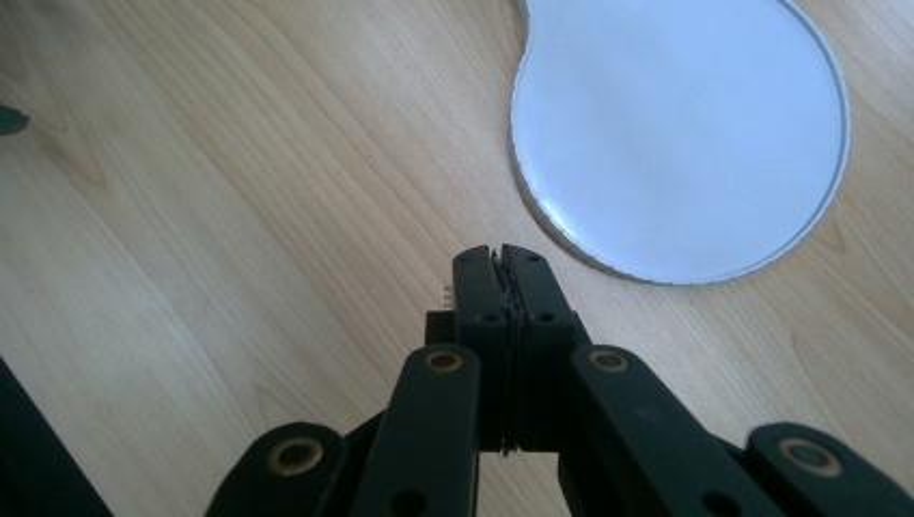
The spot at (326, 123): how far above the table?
0 mm
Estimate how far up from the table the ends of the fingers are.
133 mm
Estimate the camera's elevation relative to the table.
246 mm
